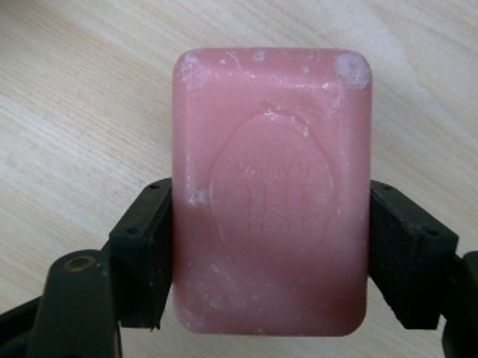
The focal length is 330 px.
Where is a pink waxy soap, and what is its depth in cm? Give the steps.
Position in the image: (271, 182)
Edges: (267, 334), (273, 49)
Span in pixels = √((273 - 267)² + (334 - 49)²) = 285 px
Real span ≈ 7.3 cm
Distance from the camera = focal length · real span / span in pixels = 330 · 7.3 / 285 = 8.5 cm
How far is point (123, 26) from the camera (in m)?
0.143
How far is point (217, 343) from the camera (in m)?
0.160
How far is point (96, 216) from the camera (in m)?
0.154
